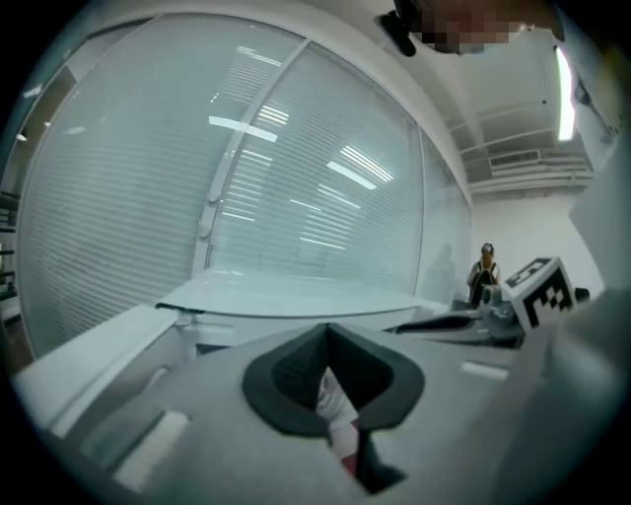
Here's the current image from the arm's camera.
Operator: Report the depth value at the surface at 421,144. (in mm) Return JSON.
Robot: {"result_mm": 1040}
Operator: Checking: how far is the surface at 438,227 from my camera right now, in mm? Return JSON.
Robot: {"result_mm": 1173}
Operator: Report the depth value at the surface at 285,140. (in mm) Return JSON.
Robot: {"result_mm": 493}
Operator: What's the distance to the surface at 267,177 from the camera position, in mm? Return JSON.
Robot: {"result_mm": 467}
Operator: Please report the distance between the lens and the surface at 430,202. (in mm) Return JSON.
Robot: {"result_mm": 1082}
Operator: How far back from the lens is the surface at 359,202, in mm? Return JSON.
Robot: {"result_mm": 672}
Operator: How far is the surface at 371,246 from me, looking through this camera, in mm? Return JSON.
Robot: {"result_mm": 711}
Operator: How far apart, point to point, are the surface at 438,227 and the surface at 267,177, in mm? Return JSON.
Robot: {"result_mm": 1490}
